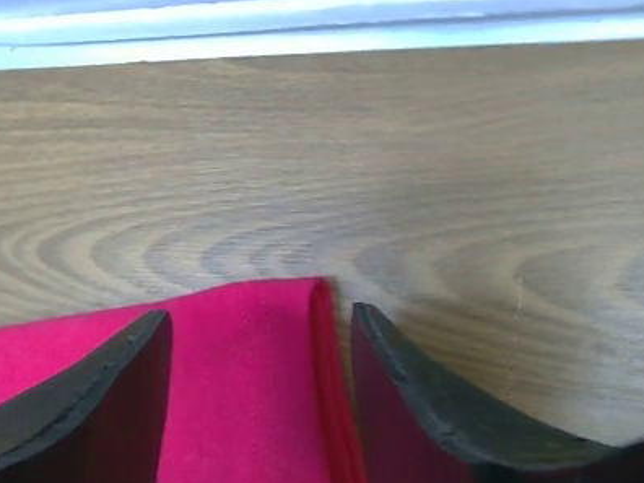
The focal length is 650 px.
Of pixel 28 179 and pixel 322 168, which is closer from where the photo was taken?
pixel 322 168

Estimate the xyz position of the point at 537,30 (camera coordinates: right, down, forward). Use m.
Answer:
(0.056, -0.055, 0.169)

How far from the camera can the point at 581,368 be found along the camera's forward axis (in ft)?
0.520

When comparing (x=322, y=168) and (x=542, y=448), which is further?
(x=322, y=168)

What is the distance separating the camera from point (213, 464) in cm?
17.2

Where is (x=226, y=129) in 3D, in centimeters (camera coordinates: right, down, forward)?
(-2.9, -3.4, 19.2)

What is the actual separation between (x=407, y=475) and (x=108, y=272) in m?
0.140

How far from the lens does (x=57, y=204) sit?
0.682ft

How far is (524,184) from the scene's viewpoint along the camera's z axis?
6.55 inches

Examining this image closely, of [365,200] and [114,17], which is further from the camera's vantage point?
[114,17]

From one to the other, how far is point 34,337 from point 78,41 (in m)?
0.099

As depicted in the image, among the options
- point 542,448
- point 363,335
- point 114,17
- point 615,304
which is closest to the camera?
point 542,448

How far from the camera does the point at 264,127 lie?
189mm

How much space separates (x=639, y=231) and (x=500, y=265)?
0.033 metres

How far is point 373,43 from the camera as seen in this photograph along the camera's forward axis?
18.2 centimetres

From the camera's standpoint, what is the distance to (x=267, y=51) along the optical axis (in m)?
0.191

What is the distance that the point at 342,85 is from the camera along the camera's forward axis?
18.3cm

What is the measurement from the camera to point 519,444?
72 millimetres

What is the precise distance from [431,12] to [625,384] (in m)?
0.107

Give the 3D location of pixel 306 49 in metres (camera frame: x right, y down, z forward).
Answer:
(-0.005, -0.056, 0.188)

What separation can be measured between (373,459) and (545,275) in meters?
0.071

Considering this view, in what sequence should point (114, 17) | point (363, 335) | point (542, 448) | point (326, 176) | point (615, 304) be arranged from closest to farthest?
1. point (542, 448)
2. point (363, 335)
3. point (615, 304)
4. point (326, 176)
5. point (114, 17)

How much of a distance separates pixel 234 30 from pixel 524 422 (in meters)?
0.151
